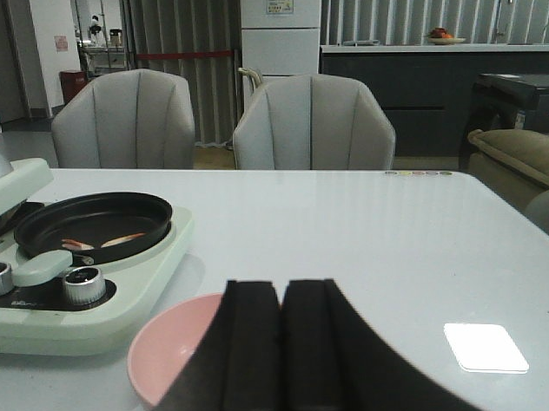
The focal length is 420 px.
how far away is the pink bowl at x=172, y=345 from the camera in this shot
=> 34.4 centimetres
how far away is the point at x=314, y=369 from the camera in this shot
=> 8.0 centimetres
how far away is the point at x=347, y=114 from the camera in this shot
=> 135.8 centimetres
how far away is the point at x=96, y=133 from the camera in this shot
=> 153.3 centimetres
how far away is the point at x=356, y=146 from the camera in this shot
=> 134.3 centimetres
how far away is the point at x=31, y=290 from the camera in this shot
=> 37.7 centimetres
